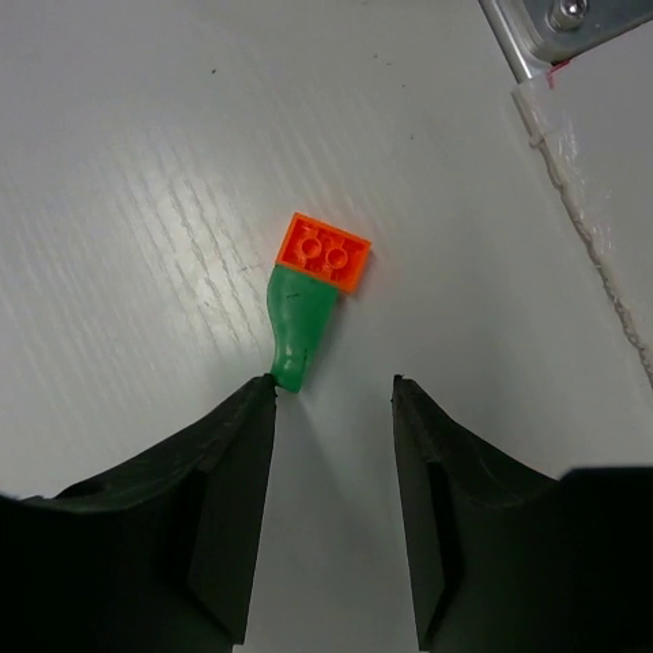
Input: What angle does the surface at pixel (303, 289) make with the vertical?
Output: 86 degrees
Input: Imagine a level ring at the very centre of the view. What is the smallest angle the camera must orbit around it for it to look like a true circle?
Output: 1 degree
